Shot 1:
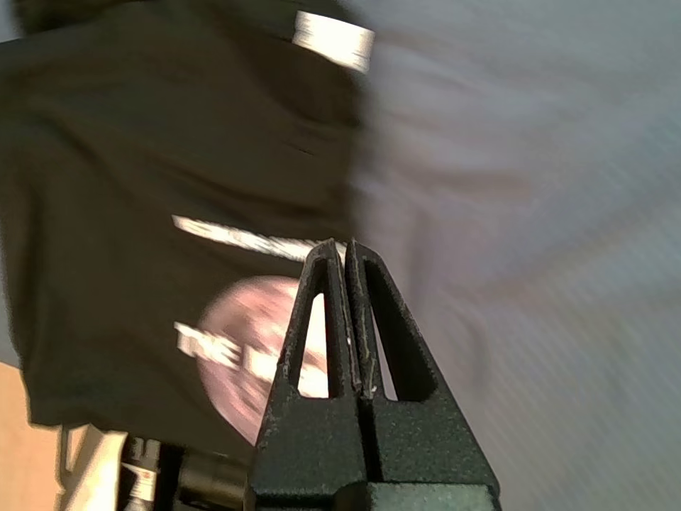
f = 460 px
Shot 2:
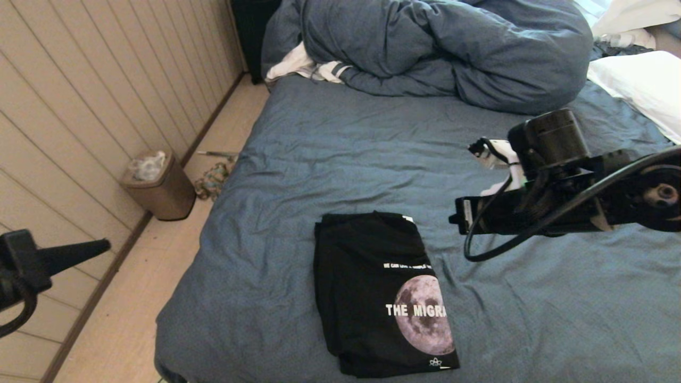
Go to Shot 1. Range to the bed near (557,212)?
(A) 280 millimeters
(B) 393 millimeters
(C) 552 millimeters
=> A
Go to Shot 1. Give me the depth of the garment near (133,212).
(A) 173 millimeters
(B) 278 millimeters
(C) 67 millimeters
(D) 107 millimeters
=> B
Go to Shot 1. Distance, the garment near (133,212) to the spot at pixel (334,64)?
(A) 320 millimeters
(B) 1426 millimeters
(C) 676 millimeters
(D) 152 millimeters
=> D
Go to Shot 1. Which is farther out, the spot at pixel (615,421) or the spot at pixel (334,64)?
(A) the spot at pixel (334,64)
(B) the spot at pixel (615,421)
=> B
